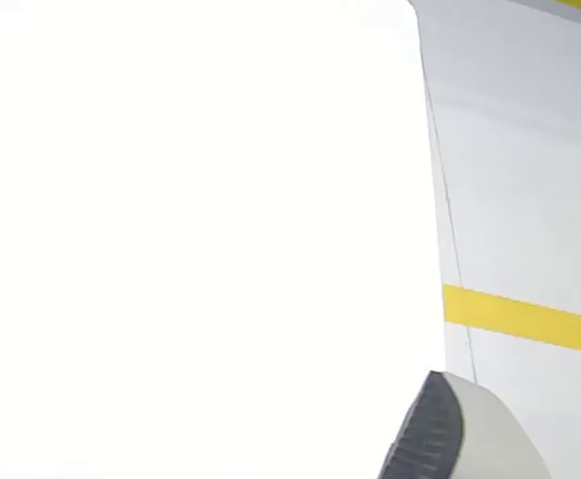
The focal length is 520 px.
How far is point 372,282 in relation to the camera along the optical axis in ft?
0.892

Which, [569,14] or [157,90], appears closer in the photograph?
[157,90]

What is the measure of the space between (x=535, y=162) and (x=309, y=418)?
1.586 metres

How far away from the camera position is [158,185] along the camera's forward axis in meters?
0.267

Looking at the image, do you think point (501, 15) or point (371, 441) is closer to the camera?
point (371, 441)

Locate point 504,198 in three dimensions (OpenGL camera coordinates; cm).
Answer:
(53.2, 9.0, -149.5)

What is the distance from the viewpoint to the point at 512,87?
184.7cm

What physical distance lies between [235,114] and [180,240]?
0.098 m

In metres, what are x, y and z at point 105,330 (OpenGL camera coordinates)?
(-0.079, -0.039, -0.211)

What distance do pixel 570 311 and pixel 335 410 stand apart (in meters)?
1.259

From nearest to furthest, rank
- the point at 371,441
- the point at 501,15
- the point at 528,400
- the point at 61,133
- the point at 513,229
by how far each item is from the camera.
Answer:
the point at 371,441 < the point at 61,133 < the point at 528,400 < the point at 513,229 < the point at 501,15

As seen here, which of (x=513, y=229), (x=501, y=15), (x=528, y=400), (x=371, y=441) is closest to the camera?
(x=371, y=441)

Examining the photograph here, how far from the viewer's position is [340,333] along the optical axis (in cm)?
24.7

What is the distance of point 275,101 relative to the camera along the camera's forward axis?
33.3 centimetres

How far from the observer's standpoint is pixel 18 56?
0.295 meters

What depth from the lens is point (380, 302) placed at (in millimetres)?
266

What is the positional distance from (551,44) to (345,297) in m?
2.131

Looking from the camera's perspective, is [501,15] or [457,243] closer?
[457,243]

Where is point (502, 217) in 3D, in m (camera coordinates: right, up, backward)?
(0.513, 0.039, -1.444)

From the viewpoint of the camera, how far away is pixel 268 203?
11.09 inches

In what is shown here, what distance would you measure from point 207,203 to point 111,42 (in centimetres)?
13.1

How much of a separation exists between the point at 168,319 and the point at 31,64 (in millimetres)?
178

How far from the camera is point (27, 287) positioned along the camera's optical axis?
21.1 centimetres
